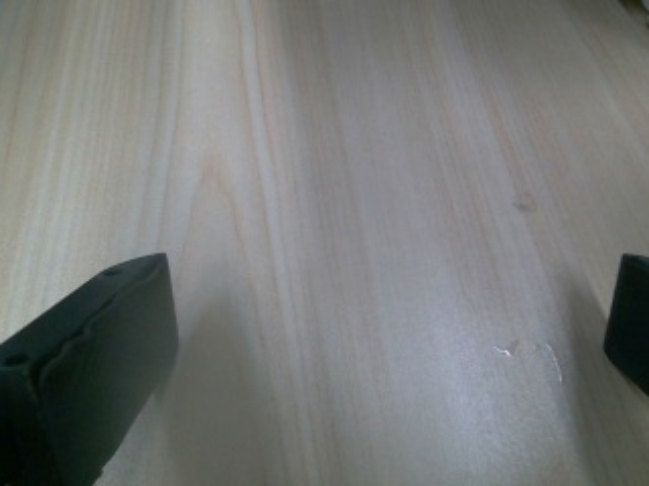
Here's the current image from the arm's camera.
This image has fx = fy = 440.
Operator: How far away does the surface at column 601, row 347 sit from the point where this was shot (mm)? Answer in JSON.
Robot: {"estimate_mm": 93}
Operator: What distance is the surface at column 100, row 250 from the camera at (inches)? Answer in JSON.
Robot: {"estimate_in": 4.4}
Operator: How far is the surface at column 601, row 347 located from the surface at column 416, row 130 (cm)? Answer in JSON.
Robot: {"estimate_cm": 7.2}
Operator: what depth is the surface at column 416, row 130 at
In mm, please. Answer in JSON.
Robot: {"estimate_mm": 123}
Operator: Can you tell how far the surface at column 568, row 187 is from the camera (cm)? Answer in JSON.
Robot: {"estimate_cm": 11.2}
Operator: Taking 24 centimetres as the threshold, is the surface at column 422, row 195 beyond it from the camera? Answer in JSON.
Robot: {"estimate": false}
